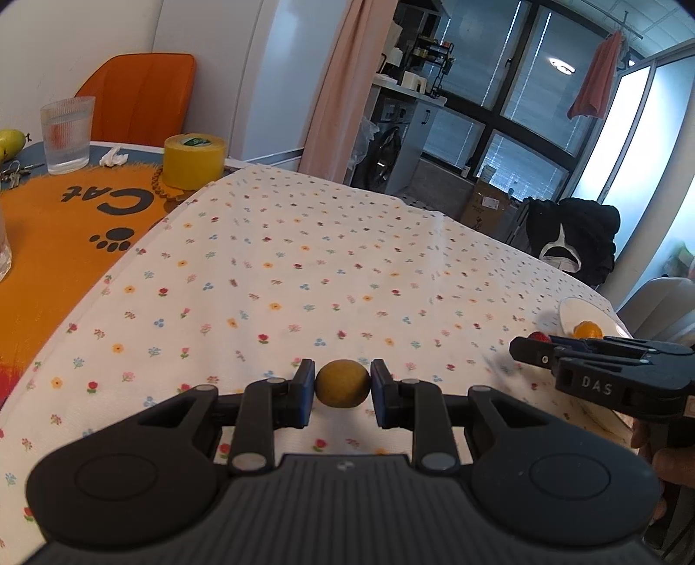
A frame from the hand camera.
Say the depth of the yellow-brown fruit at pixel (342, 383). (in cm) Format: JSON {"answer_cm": 13.1}
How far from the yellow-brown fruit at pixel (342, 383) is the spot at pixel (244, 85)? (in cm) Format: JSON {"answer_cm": 85.9}
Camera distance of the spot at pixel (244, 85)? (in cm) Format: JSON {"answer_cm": 70.5}
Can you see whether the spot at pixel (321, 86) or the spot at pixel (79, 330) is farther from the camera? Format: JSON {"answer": "spot at pixel (321, 86)"}
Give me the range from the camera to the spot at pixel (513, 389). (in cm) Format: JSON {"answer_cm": 23.4}
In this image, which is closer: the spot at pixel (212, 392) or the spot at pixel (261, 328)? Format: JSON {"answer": "spot at pixel (212, 392)"}
